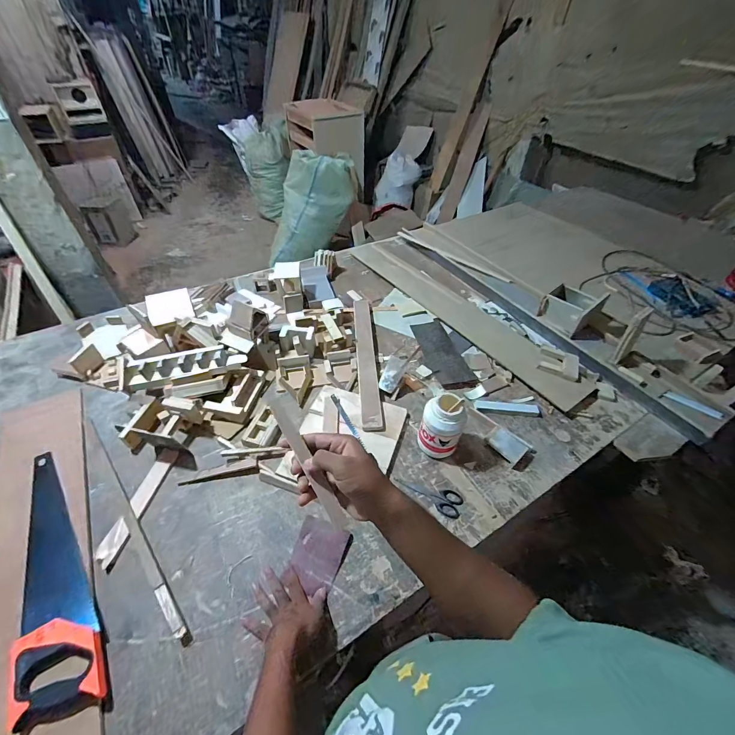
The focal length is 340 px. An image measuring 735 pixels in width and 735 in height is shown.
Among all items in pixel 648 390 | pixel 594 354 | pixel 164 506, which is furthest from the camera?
pixel 594 354

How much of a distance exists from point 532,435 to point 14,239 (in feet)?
6.142

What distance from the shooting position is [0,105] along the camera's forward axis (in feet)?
3.708

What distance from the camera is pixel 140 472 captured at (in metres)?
0.786

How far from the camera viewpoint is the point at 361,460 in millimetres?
405

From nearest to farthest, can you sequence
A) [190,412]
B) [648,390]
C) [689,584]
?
[190,412]
[648,390]
[689,584]

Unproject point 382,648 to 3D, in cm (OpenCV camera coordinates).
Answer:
(5.4, 99.6, 121.3)

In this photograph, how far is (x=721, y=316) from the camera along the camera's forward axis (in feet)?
3.969

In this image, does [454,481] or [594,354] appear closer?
[454,481]

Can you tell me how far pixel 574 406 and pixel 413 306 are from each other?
59.1 cm

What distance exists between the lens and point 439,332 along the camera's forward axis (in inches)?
45.06

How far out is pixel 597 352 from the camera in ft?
3.477

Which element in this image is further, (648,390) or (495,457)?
(648,390)

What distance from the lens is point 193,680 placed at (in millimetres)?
555

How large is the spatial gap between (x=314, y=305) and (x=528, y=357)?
71.4 centimetres

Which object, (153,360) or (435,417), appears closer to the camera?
(435,417)

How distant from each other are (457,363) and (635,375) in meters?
0.498

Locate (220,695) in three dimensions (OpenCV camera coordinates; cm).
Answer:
(-23.4, 52.1, 54.2)

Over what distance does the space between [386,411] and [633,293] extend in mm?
1138

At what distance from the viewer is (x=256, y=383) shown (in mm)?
971

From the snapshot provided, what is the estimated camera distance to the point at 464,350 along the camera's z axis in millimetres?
1098

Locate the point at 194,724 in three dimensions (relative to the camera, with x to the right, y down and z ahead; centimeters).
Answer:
(-26.4, 54.6, 52.3)

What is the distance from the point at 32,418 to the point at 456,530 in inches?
42.14
